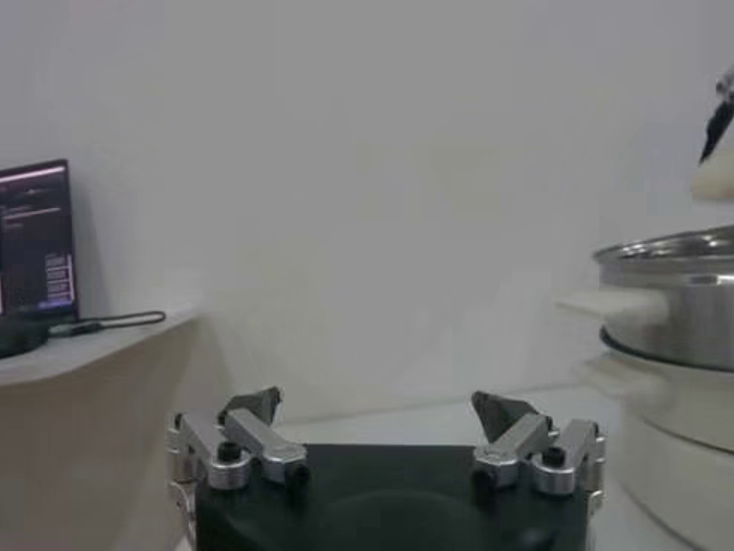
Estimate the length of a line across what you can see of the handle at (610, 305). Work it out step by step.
True span ≈ 8.8 cm
Edges: (557, 302), (668, 309)
Apparent span = √((668 - 557)² + (309 - 302)²) = 111 px
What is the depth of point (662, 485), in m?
0.384
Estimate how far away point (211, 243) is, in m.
0.772
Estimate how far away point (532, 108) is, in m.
0.704
